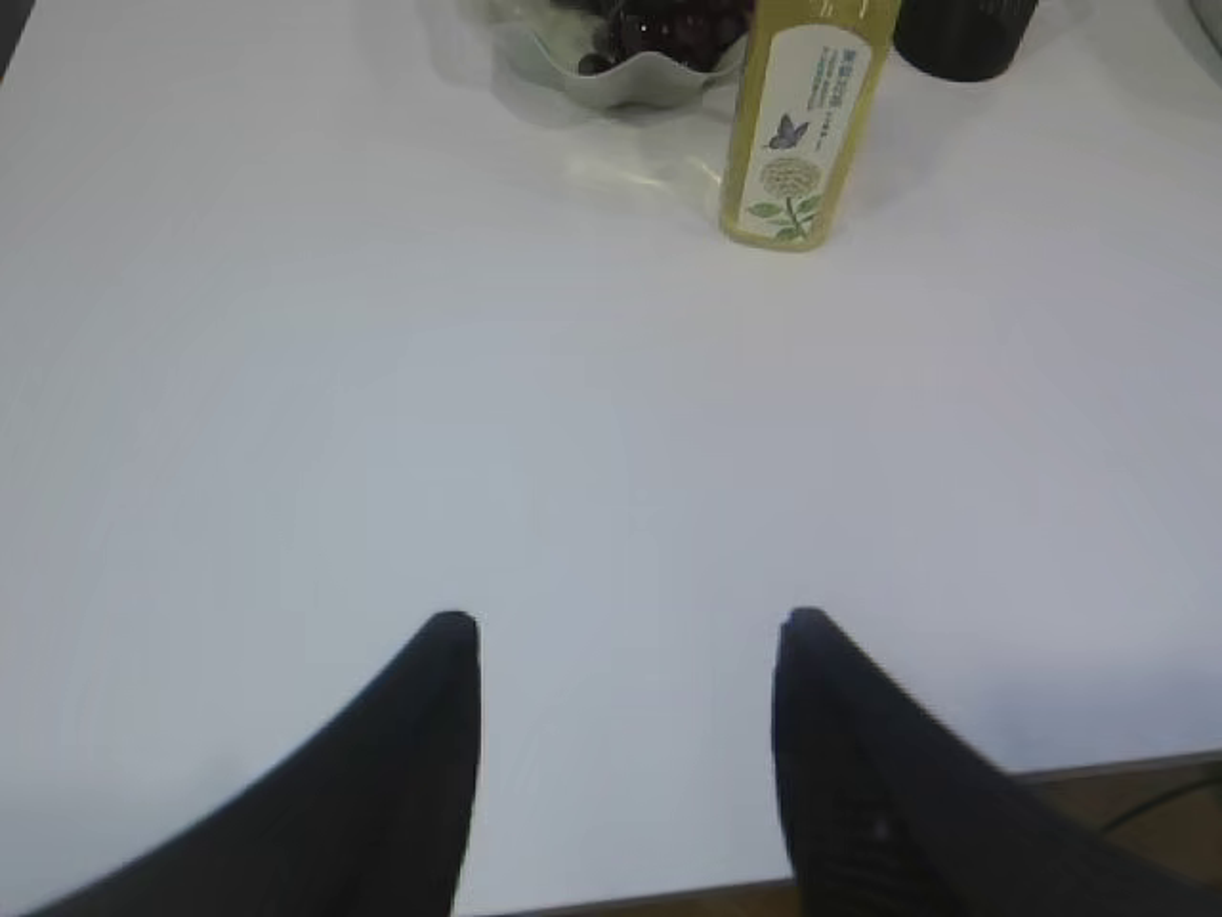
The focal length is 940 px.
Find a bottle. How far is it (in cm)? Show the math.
Position in the image: (816, 56)
Edges: (737, 105), (862, 129)
Span in pixels = √((862 − 737)² + (129 − 105)²) = 127 px
Physical span ≈ 5.5 cm
Distance = focal length × physical span ÷ span in pixels = 940 × 5.5 ÷ 127 = 40.7 cm
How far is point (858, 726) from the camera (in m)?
0.089
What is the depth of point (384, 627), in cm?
34.6
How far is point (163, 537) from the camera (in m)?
0.362
